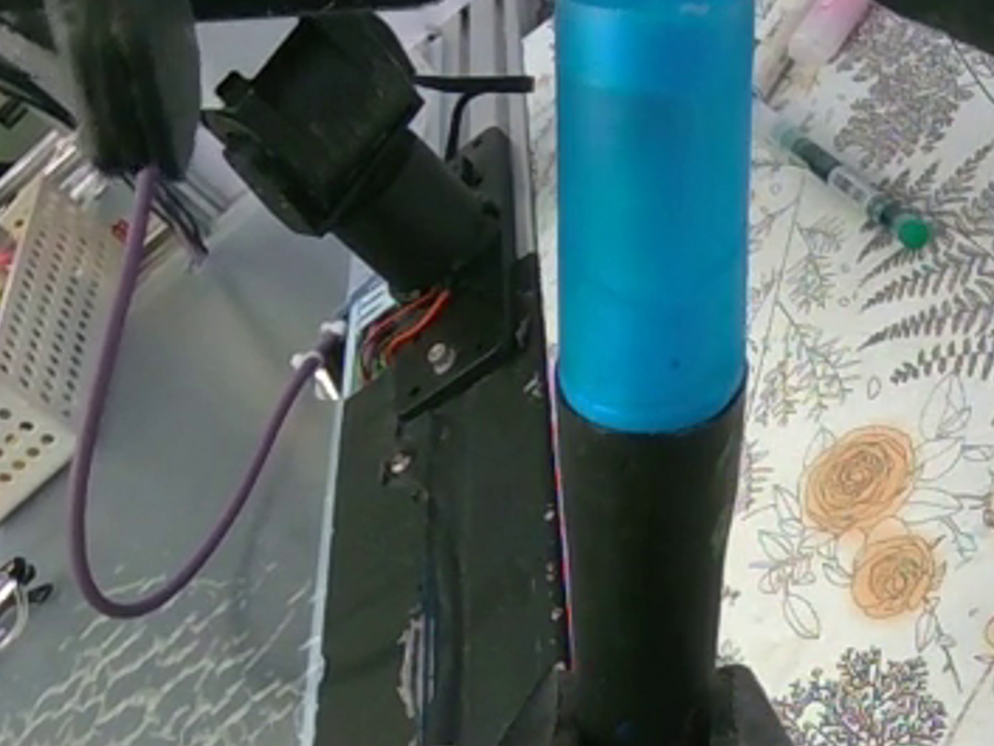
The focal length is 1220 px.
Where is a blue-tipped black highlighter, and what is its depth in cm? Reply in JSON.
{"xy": [651, 18], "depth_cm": 8.2}
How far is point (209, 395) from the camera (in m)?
0.732
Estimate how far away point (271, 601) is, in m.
0.554
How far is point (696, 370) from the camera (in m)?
0.095
